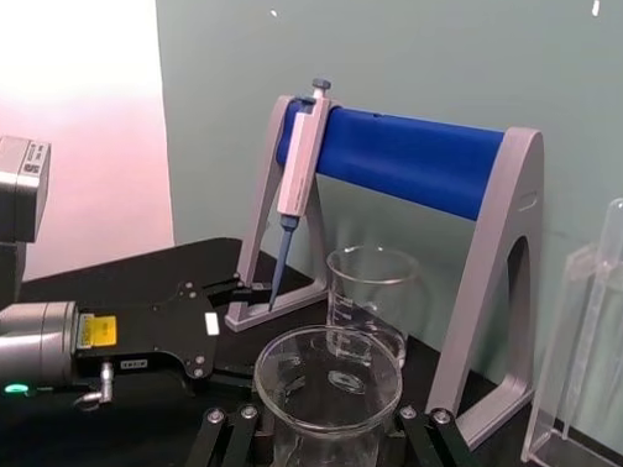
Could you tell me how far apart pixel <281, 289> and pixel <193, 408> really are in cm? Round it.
Looks like 26 cm.

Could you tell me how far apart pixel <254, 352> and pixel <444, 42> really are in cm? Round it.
Looks like 38 cm.

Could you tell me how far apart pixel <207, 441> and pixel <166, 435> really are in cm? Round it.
Looks like 34 cm.

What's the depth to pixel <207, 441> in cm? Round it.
Maybe 13 cm.

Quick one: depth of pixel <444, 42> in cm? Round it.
Around 48 cm.

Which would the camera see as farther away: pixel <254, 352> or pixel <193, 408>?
Pixel <254, 352> sits farther back.

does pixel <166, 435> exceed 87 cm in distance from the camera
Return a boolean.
false

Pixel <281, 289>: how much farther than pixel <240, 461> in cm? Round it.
Looks like 58 cm.

